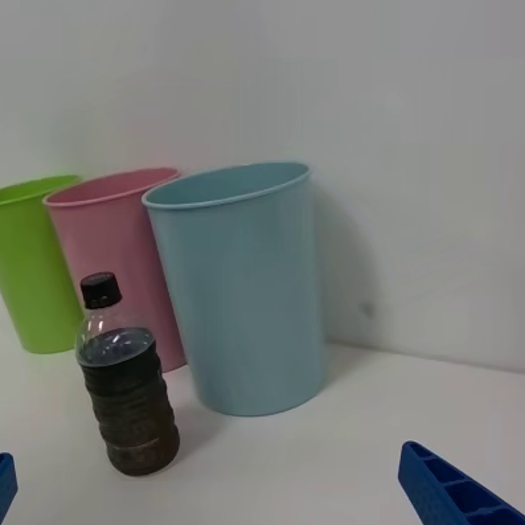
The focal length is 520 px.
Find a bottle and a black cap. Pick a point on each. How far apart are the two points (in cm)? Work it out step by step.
Bottle: pixel (121, 366), depth ≈ 42.3 cm
Black cap: pixel (103, 290), depth ≈ 41.8 cm
Gap in the image plane ≈ 6.3 cm
Depth gap = 42.3 - 41.8 = 0.5 cm
Straight-line distance = sqrt(gap in the image plane^2 + depth gap^2) = sqrt(6.3^2 + 0.5^2) = 6.3 cm
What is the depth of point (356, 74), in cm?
47.8
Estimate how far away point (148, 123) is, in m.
0.65
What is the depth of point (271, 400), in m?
0.51
